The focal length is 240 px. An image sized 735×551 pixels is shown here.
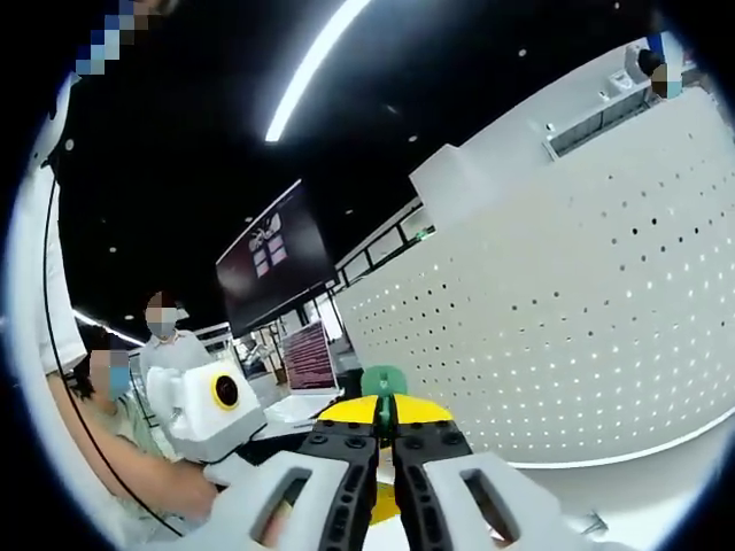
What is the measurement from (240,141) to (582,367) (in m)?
2.559

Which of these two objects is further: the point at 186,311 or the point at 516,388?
the point at 186,311

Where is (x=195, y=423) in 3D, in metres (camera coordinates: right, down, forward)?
(-0.119, 0.090, 0.101)

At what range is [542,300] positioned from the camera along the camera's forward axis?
0.684 feet

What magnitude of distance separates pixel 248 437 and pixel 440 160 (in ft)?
10.346

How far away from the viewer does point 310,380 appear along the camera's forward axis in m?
0.775

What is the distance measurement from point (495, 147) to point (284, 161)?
236.1cm

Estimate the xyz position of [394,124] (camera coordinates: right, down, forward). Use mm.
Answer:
(138, -1688, 2208)

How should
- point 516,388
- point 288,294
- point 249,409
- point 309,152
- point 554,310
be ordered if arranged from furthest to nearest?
point 309,152 → point 288,294 → point 516,388 → point 554,310 → point 249,409

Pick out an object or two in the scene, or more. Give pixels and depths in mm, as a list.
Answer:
- green hook (383, 382): 122 mm

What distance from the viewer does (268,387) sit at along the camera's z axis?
358.0 cm

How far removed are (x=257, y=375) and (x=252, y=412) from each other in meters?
4.535

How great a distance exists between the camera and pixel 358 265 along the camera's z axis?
507.8 cm

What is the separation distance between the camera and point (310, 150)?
2225 mm

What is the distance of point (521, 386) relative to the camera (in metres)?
0.238

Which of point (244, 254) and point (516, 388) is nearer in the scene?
point (516, 388)

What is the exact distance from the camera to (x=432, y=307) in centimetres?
31.9

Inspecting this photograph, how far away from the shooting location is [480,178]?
2.505 meters
